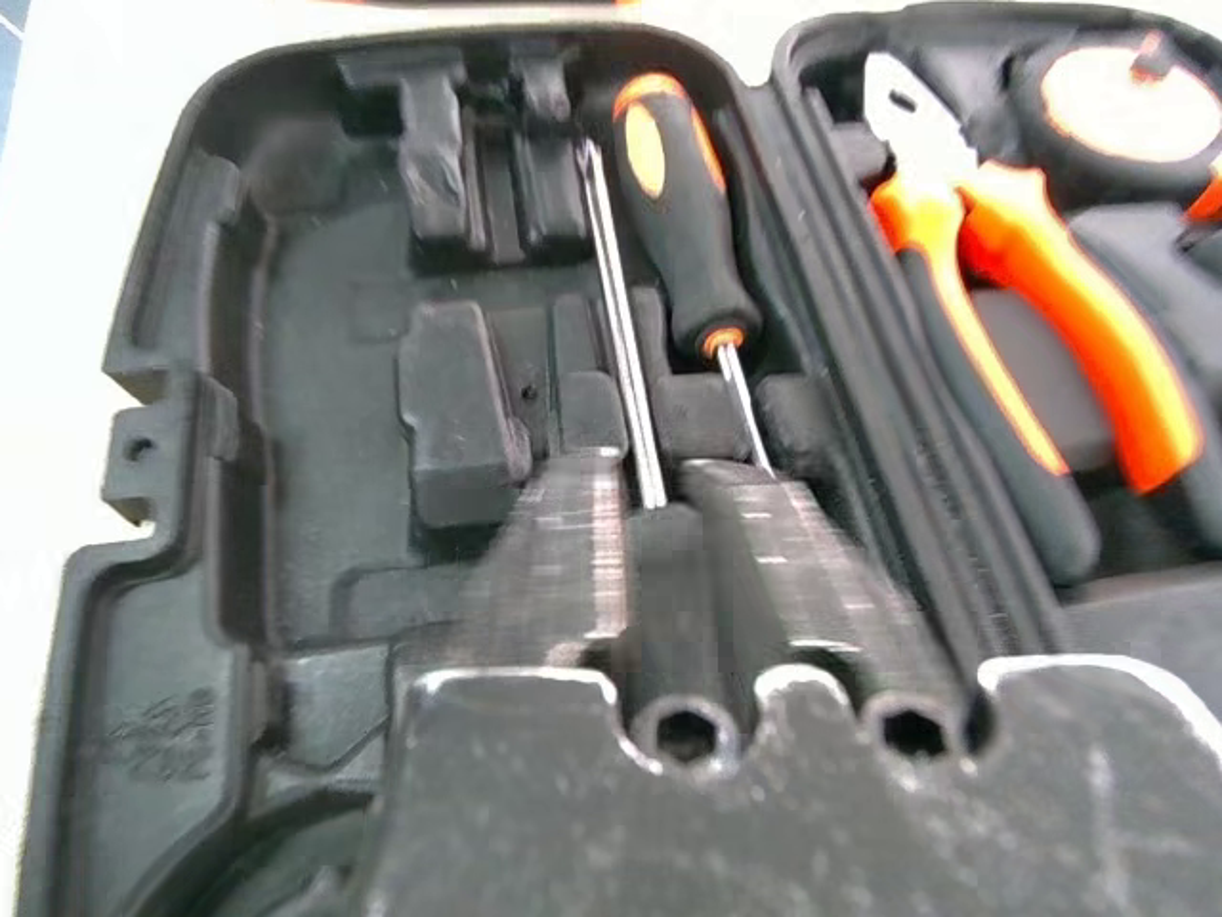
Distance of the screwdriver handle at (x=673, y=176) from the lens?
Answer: 177 millimetres
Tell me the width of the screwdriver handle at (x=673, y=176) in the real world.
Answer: 22 millimetres
